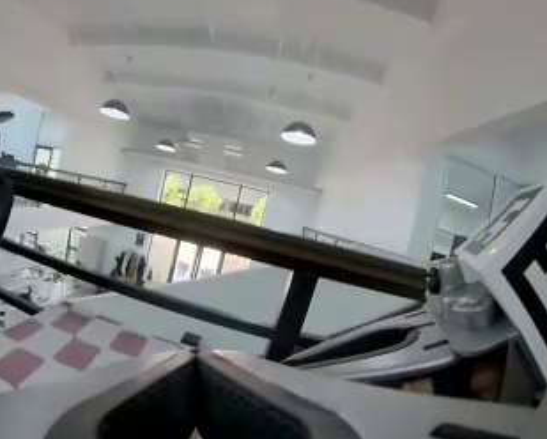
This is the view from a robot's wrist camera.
Of the surface at (406,358) and the surface at (131,377), the one farther from the camera is the surface at (406,358).
Of the surface at (119,287) and the surface at (259,413), the one farther from the camera is the surface at (119,287).
Of the surface at (218,374) and the surface at (64,303), the one farther from the camera is the surface at (64,303).
The surface at (406,358) and the surface at (259,413) sit about 3.6 inches from each other.
Relative to the camera, the surface at (420,284) sits at a depth of 25.6 inches.
In the real scene, the surface at (131,377) and the surface at (119,287) are separated by 25.4 inches, point to point.
Between the surface at (218,374) and the surface at (420,284), the distance is 27.1 inches.
